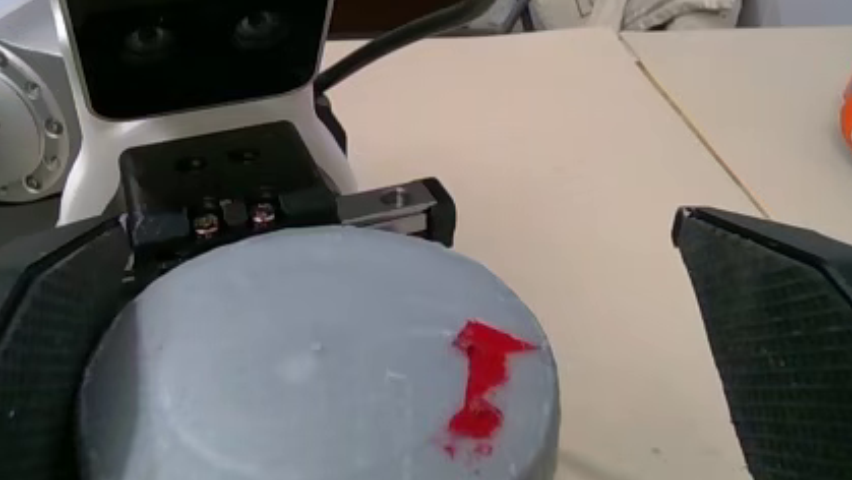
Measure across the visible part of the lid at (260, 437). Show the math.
True span ≈ 4.4 cm
Edges: (82, 454), (558, 411)
Span in pixels = √((558 - 82)² + (454 - 411)²) = 478 px
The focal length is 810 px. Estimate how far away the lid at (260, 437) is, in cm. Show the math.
Depth = focal length × true span / span in pixels = 810 × 4.4 / 478 = 7.5 cm
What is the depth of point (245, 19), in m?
0.132
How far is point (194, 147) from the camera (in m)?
0.152
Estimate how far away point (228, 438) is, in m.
0.072
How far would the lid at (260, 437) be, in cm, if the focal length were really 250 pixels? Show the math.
Depth = focal length × true span / span in pixels = 250 × 4.4 / 478 = 2.3 cm
